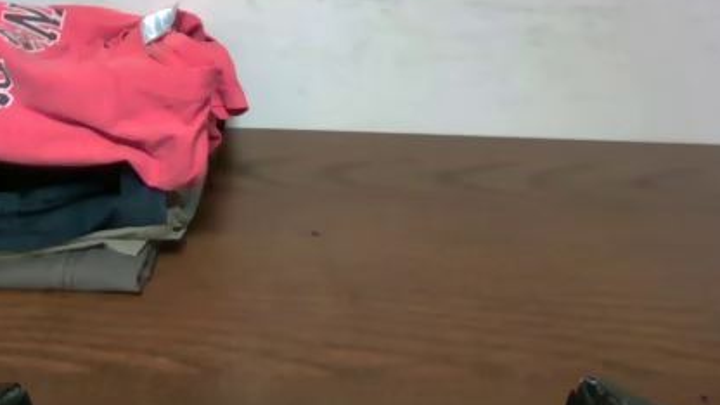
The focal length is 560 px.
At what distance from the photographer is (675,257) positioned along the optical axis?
1.543 feet

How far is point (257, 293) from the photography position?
37.1 cm

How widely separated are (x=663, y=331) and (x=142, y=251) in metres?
0.35

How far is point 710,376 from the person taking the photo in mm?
357

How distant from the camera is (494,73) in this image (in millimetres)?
597

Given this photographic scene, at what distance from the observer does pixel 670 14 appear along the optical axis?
58.9cm

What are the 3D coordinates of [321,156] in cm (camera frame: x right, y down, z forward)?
(-4.0, -4.5, 55.9)

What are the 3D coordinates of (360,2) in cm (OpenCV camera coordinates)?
(-0.1, -19.2, 54.5)

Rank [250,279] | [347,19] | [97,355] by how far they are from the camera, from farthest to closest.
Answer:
[347,19]
[250,279]
[97,355]

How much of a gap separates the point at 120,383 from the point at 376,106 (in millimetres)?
395

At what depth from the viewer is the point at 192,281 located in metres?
0.37

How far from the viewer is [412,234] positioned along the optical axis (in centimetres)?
45.7

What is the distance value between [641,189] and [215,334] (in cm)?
43.7

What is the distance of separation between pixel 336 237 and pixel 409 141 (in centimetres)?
20.9

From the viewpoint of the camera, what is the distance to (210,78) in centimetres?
35.8

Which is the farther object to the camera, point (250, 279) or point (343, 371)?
point (250, 279)

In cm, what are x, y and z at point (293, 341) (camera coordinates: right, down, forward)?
(-4.1, 8.4, 33.8)

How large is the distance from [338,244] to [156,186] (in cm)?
15.1

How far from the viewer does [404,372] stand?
328 millimetres

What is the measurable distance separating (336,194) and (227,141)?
0.15 meters

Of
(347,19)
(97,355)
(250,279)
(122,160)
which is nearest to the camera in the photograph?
(97,355)

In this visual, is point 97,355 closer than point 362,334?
Yes

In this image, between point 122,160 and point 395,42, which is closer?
point 122,160
